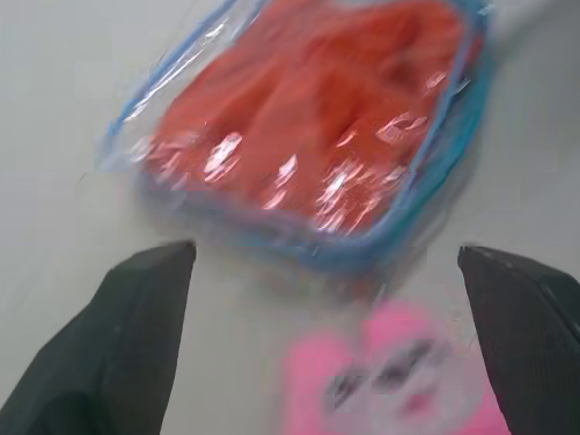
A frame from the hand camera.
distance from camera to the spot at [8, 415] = 5.6 centimeters.
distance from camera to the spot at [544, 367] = 6.8 centimeters.
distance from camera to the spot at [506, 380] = 7.8 centimeters.
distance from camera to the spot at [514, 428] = 7.6 centimeters.
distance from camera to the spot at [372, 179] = 22.9 centimeters.
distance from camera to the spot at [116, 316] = 6.7 centimeters.
